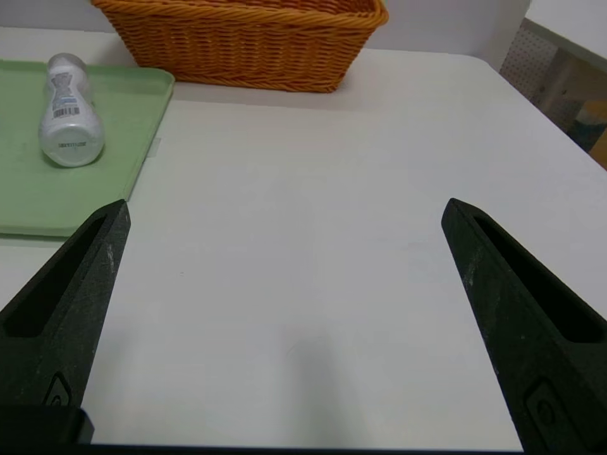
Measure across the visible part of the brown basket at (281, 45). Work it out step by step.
True span ≈ 24.4 cm
Opposite edges: (126, 46), (362, 46)
Span in pixels = 362 - 126 = 236 px
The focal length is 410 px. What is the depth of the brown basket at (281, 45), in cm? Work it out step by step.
Depth = focal length * true span / span in pixels = 410 * 24.4 / 236 = 42.4 cm
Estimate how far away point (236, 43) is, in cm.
41.1
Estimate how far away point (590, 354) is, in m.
0.068
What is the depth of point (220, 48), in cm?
41.7
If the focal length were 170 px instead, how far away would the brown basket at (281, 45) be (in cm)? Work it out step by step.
Depth = focal length * true span / span in pixels = 170 * 24.4 / 236 = 17.6 cm
